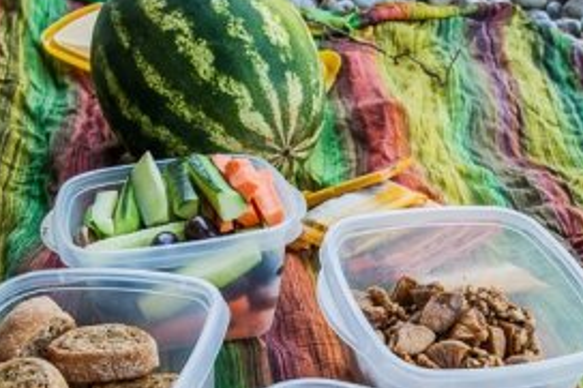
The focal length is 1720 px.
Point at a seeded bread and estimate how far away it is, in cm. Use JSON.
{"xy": [103, 354], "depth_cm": 101.4}
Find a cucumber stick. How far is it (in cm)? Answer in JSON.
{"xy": [138, 239], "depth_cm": 112.7}
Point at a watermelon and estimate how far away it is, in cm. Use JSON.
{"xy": [206, 65], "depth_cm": 124.3}
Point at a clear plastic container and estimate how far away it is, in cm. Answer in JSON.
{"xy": [470, 264], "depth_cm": 119.6}
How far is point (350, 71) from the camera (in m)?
1.506
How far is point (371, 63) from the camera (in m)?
1.527
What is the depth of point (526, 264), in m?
1.183
